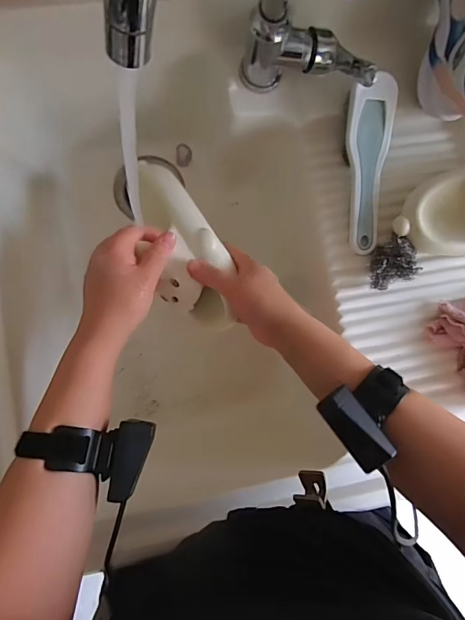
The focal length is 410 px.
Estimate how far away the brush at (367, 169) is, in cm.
46.8
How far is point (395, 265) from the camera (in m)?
0.448
